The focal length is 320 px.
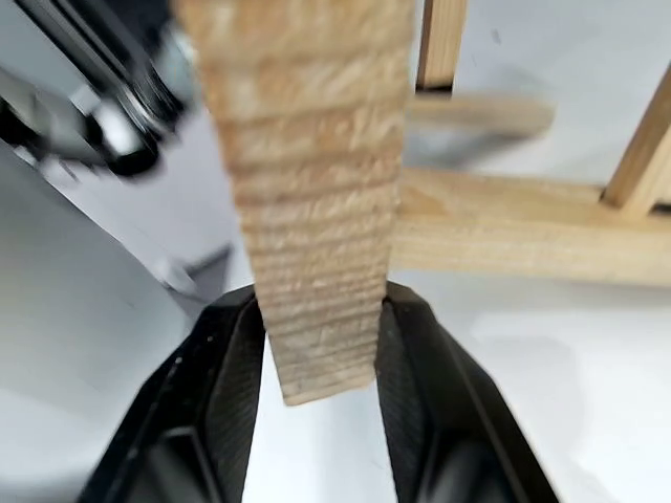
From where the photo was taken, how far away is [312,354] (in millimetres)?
86

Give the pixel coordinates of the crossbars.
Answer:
[525, 240]

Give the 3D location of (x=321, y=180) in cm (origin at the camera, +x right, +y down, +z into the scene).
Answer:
(-0.1, -1.7, 6.2)

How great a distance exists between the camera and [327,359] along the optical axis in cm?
8.8

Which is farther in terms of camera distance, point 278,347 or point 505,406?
point 278,347

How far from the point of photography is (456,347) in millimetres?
64

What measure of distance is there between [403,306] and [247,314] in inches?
1.43

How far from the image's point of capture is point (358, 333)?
8.4 cm

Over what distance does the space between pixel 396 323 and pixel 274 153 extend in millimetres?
43

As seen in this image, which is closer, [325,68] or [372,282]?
[325,68]

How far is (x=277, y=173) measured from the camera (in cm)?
6.0

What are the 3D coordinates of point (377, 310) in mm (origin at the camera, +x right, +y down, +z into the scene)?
(13, 10, 81)

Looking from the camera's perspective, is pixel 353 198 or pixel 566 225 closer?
pixel 353 198

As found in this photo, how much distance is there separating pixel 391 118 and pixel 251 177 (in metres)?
0.028

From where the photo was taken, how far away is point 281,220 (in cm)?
6.4

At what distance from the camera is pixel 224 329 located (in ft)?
0.222

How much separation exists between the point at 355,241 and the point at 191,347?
4.0 cm

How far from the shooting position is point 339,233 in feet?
0.219
